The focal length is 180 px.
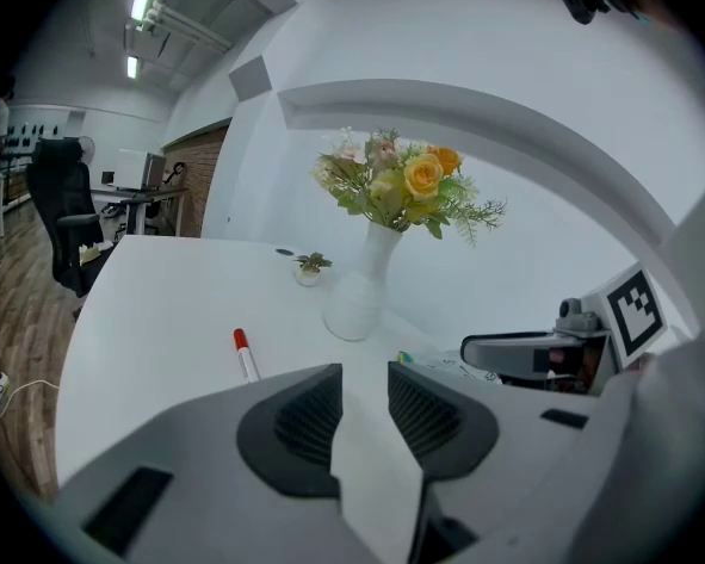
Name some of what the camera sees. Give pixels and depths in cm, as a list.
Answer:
- tiny potted plant [309, 265]: 43.1 cm
- red-capped pen [243, 353]: 19.5 cm

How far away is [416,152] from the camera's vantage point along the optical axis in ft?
0.685

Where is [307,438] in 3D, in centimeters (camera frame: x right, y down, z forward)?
(-2.4, 7.8, 7.3)

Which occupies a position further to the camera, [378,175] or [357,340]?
[357,340]

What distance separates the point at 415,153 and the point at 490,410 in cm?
28.0

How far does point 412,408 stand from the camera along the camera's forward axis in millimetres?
79

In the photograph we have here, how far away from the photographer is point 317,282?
0.502 meters

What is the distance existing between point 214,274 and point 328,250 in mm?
498

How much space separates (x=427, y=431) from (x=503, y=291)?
628 millimetres

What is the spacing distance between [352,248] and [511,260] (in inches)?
22.94

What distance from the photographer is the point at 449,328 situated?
1.915 ft

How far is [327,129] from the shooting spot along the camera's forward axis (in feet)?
2.374

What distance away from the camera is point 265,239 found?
989 mm

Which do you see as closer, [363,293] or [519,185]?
[363,293]

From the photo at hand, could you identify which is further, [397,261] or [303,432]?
[397,261]

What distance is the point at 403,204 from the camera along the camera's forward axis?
0.217 m

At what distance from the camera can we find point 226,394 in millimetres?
67

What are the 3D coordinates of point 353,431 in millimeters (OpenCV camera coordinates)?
(-1, 162, 163)
